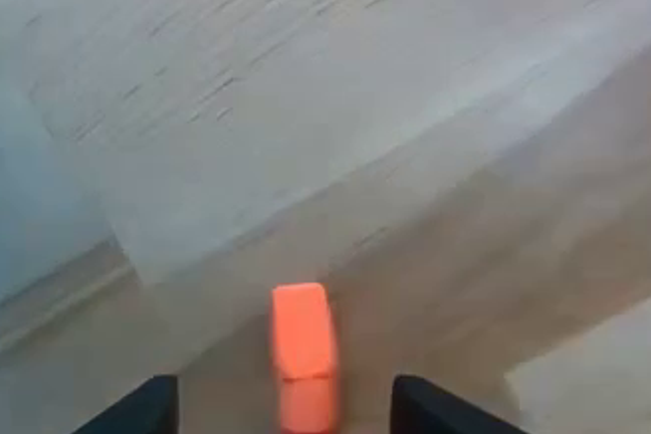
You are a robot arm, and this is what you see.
Please estimate the fingertips' distance from the salmon-pink pencil. I need it in inches. Format: JSON
Answer: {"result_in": 0.4}
